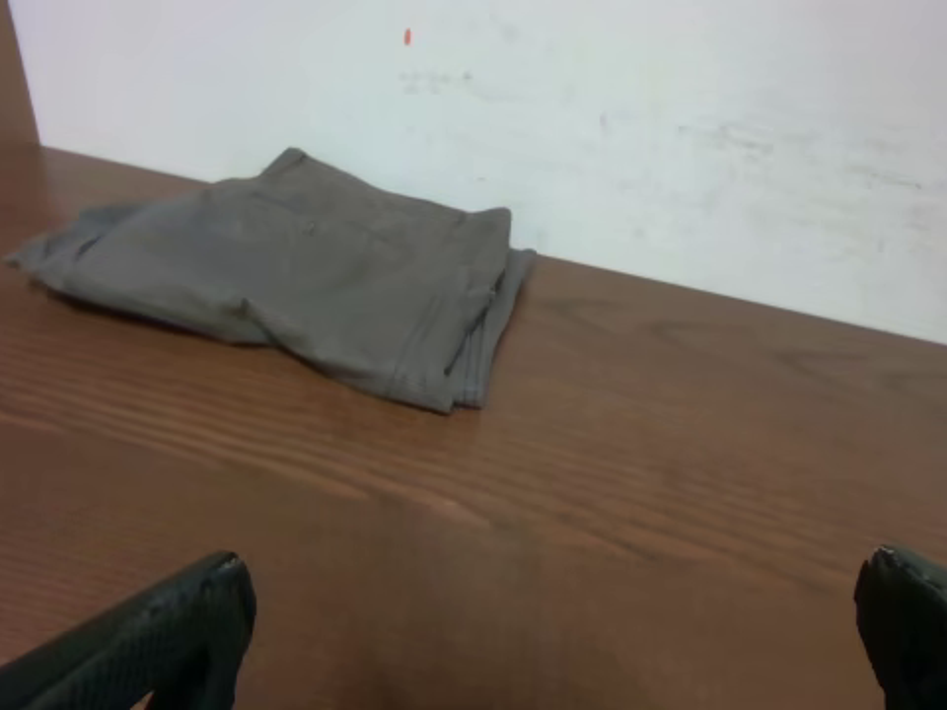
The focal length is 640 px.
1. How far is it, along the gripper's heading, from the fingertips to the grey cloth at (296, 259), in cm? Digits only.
34.4
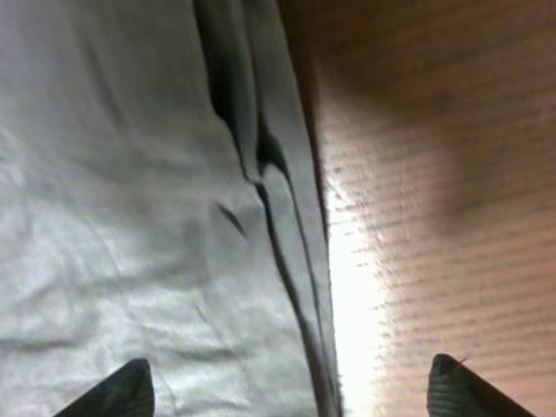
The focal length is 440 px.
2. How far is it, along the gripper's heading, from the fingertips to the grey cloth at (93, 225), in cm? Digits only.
3.6
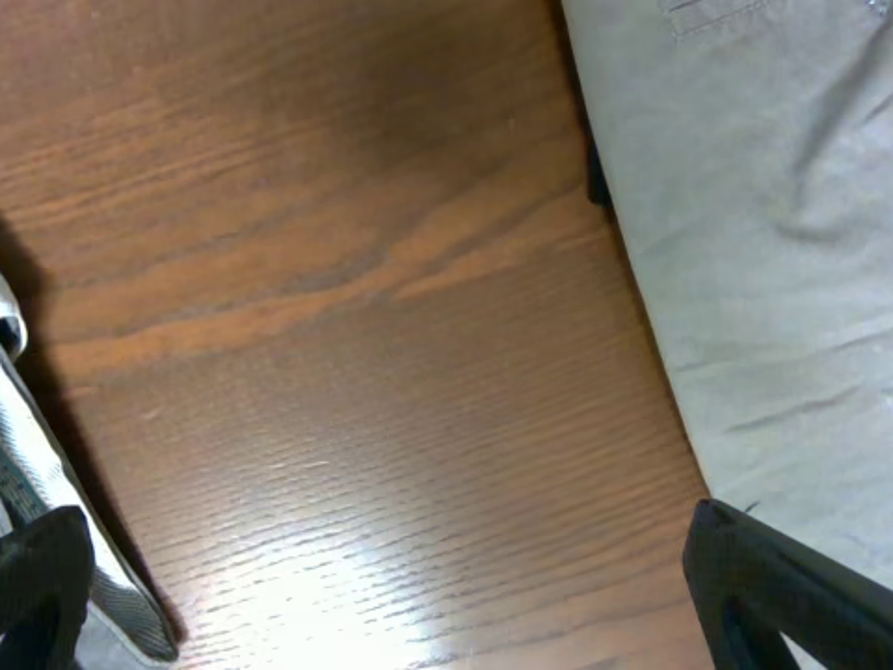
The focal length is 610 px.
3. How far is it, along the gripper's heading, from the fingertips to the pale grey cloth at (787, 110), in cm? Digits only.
17.1
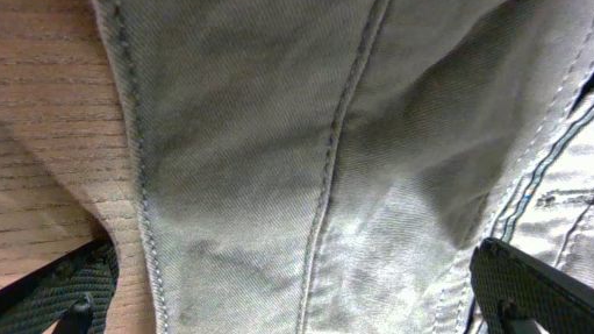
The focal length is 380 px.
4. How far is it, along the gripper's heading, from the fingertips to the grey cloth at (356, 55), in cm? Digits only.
0.9
